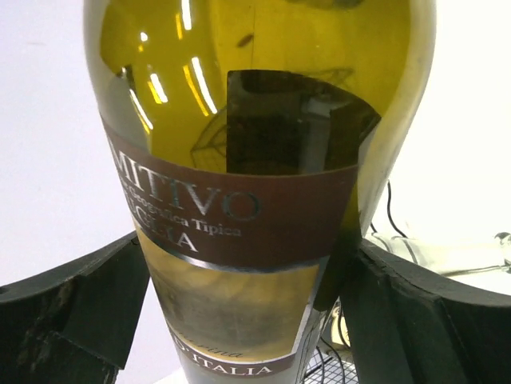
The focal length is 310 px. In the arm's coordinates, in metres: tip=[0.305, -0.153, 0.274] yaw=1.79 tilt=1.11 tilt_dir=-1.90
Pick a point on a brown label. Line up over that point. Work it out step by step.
Brown label: at (217, 220)
Where the gripper would land: (506, 159)
Error right in the image ≈ 0.060 m, after correcting for the viewing angle (in raw pixels, the point is left of the landing spot)
Error up in the image ≈ 0.044 m, after correcting for the viewing angle (in raw pixels, the point is below the landing spot)
Image right, in the arm's axes = (cos(yaw), sin(yaw)) = (cos(1.79), sin(1.79)) = (-0.217, 0.976)
Image up, in the arm's axes = (-sin(yaw), cos(yaw)) = (-0.976, -0.217)
Move = error right * image right + error up * image up = 0.060 * (-0.217, 0.976) + 0.044 * (-0.976, -0.217) = (-0.056, 0.049) m
New position = tip + move = (0.305, -0.153) + (-0.056, 0.049) = (0.249, -0.104) m
Distance to move = sqrt((-0.056)^2 + 0.049^2) = 0.074 m
Already lined up (within 0.02 m)? 0.074 >= 0.02, so no
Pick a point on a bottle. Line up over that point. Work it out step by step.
Bottle: at (256, 116)
Where the gripper would land: (506, 159)
Error right in the image ≈ 0.067 m, after correcting for the viewing angle (in raw pixels, the point is left of the landing spot)
Error up in the image ≈ 0.066 m
Image right, in the arm's axes = (cos(yaw), sin(yaw)) = (cos(1.79), sin(1.79)) = (-0.217, 0.976)
Image up, in the arm's axes = (-sin(yaw), cos(yaw)) = (-0.976, -0.217)
Move = error right * image right + error up * image up = 0.067 * (-0.217, 0.976) + 0.066 * (-0.976, -0.217) = (-0.079, 0.051) m
New position = tip + move = (0.305, -0.153) + (-0.079, 0.051) = (0.226, -0.102) m
Distance to move = sqrt((-0.079)^2 + 0.051^2) = 0.094 m
Already lined up (within 0.02 m)? 0.094 >= 0.02, so no
